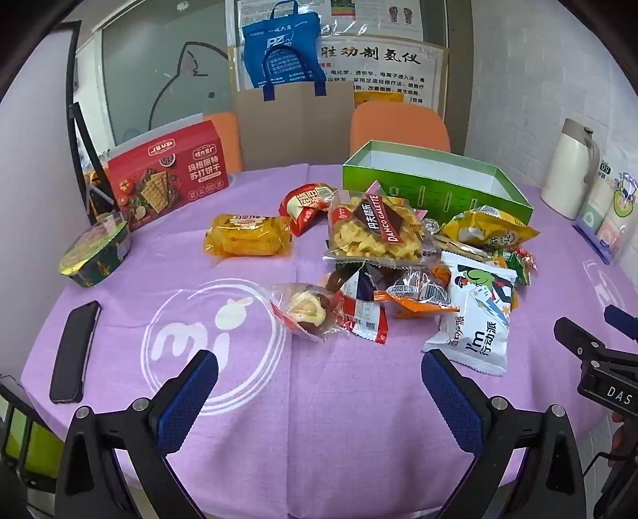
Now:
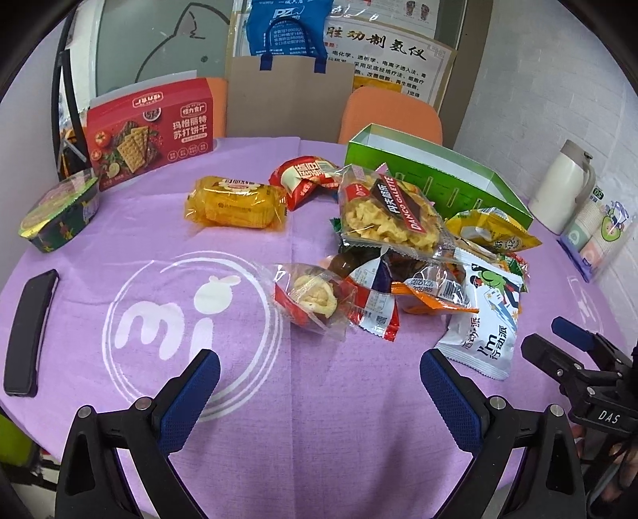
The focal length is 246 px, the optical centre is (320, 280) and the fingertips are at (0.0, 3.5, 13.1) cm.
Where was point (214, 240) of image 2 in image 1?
[231, 269]
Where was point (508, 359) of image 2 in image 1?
[500, 354]
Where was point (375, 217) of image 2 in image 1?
[356, 235]
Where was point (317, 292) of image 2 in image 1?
[306, 305]
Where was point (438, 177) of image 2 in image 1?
[430, 185]
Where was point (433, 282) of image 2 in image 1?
[413, 287]
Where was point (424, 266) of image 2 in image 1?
[406, 274]
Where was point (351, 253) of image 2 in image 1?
[345, 269]
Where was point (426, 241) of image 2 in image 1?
[405, 251]
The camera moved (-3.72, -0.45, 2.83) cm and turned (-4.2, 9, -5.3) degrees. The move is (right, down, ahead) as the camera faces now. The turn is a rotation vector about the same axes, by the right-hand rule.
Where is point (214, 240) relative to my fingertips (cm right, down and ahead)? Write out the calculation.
In image 1: (231, 269)
Lens distortion: too large to triangulate
Depth by eye ≈ 22.0 cm
Right of the camera ≈ -10.3 cm
Down from the camera ≈ -3.9 cm
From the fingertips = (right, down, depth) - fingertips = (-10.3, -3.9, 22.0) - (0.0, 3.5, 13.1) = (-10.3, -7.4, 8.9) cm
If I closed now, would that point be between the fingertips? no
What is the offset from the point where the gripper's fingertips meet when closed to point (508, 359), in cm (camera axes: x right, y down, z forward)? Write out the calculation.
In image 1: (500, 354)
Lens distortion: too large to triangulate
Depth by eye ≈ 14.7 cm
Right of the camera ≈ 15.0 cm
Down from the camera ≈ 6.3 cm
From the fingertips = (right, down, depth) - fingertips = (15.0, 6.3, 14.7) - (0.0, 3.5, 13.1) = (15.0, 2.8, 1.6) cm
If I closed now, would that point be between the fingertips? no
